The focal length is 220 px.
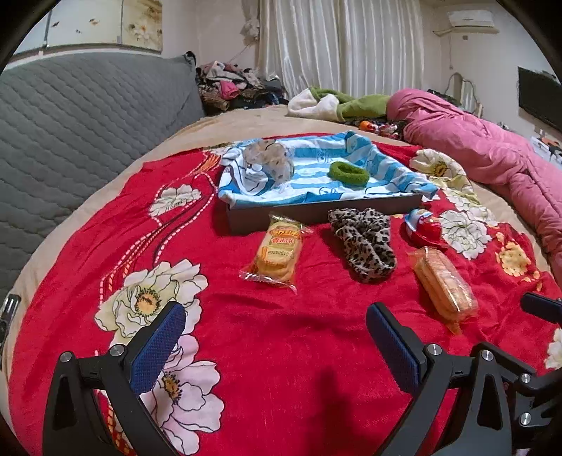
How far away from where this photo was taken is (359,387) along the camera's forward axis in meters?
0.118

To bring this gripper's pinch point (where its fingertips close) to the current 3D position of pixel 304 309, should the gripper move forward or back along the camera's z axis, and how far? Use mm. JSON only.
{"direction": "forward", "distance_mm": 47}

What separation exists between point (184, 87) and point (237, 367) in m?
1.616

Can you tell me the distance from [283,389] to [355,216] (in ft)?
0.620

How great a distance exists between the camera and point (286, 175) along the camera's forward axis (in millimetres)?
366

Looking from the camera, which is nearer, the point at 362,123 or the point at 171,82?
the point at 362,123

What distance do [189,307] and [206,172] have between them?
32.5 cm

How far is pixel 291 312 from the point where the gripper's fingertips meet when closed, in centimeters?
5.2

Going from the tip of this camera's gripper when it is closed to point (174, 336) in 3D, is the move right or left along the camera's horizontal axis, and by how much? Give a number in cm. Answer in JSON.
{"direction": "left", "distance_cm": 5.2}

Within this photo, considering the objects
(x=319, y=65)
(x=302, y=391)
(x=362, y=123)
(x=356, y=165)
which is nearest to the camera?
(x=302, y=391)

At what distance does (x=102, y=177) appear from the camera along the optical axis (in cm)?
52.0

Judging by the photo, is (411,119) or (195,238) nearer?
(195,238)

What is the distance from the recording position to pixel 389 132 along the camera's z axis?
70.9cm

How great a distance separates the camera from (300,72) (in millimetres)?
1956

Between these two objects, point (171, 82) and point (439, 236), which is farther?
point (171, 82)

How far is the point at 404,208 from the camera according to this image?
0.295m

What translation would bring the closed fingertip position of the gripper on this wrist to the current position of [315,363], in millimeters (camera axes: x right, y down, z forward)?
(28, 56, 10)

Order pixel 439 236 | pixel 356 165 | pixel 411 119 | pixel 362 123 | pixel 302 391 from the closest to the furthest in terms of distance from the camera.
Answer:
pixel 302 391 → pixel 439 236 → pixel 356 165 → pixel 411 119 → pixel 362 123

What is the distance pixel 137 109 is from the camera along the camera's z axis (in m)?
0.683

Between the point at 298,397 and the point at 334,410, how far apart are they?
0.027 meters

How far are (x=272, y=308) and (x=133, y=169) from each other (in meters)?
0.665

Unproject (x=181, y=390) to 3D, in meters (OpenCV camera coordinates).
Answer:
(-0.072, 0.112, 0.122)

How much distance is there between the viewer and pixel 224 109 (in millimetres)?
1502

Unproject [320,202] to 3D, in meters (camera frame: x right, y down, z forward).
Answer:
(0.054, -0.049, 0.271)

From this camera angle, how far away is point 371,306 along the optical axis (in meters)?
0.104

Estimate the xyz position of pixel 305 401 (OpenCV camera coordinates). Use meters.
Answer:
(0.019, 0.110, 0.118)

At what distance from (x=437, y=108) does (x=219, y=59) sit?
2365 millimetres
